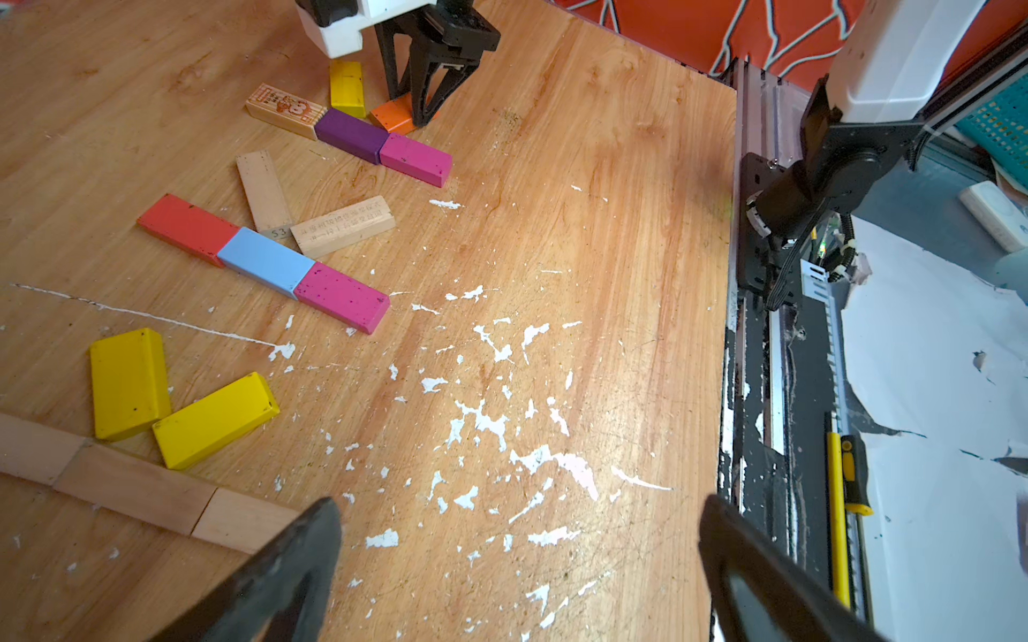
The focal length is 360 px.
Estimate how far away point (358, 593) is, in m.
0.21
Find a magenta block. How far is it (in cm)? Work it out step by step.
Location: (351, 302)
Opposite edges: (303, 278), (382, 317)
Size in pixels = √((382 - 303)² + (317 - 278)²) = 88 px
Real size ≈ 6.4 cm
Depth = focal length × real size / size in pixels = 360 × 6.4 / 88 = 26.2 cm
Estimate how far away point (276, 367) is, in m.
0.25
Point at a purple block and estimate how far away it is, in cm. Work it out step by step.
Location: (340, 130)
Opposite edges: (319, 120), (381, 148)
Size in pixels = √((381 - 319)² + (148 - 120)²) = 68 px
Real size ≈ 6.1 cm
Depth = focal length × real size / size in pixels = 360 × 6.1 / 68 = 32.3 cm
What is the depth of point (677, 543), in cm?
26.5
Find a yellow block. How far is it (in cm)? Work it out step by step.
Location: (209, 424)
Opposite edges: (203, 398), (227, 444)
Size in pixels = √((227 - 203)² + (444 - 398)²) = 52 px
Real size ≈ 3.1 cm
Depth = focal length × real size / size in pixels = 360 × 3.1 / 52 = 21.5 cm
